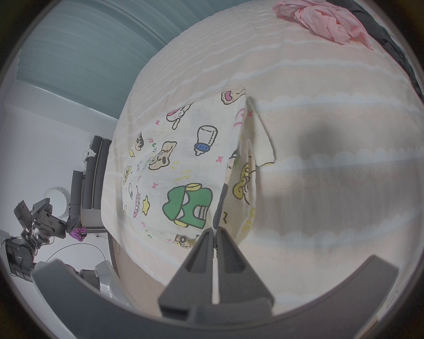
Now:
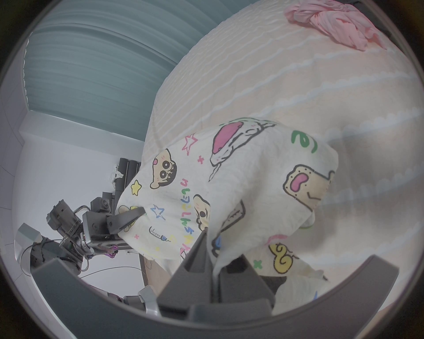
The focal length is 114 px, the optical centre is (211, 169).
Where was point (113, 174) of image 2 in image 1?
[86, 152]
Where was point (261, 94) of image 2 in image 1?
[223, 70]
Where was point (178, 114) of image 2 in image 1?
[151, 90]
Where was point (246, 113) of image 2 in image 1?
[205, 86]
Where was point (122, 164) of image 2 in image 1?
[96, 143]
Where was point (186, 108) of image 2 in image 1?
[160, 84]
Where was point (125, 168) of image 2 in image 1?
[98, 147]
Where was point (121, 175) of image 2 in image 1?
[94, 154]
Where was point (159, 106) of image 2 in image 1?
[139, 83]
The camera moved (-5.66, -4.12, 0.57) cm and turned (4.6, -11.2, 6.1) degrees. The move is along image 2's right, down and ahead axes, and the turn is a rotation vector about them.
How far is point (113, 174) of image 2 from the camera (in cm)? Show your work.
Same point in image 1: (86, 152)
Lens distortion: too large to triangulate
Depth by eye ≈ 167.3 cm
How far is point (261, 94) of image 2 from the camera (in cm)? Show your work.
Same point in image 1: (223, 70)
Lens distortion: too large to triangulate
Depth by eye ≈ 18.6 cm
